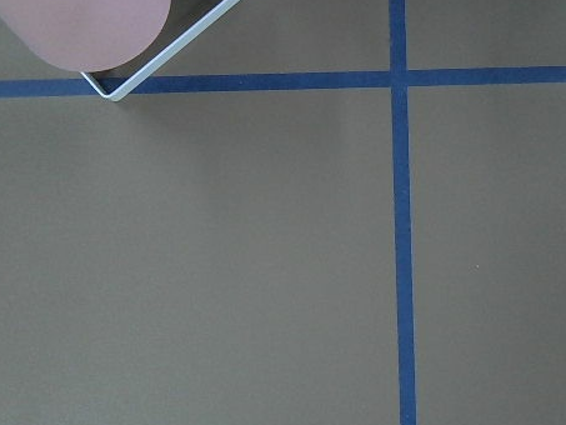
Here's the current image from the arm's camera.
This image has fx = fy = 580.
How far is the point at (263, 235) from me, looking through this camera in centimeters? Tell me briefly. Estimated at 35.3 cm.
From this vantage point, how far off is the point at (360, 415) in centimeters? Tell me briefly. 35.5 cm from the camera.
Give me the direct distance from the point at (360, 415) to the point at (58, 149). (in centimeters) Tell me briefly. Roughly 24.3 cm in a straight line.
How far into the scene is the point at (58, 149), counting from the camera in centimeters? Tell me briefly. Somewhere near 35.7 cm.
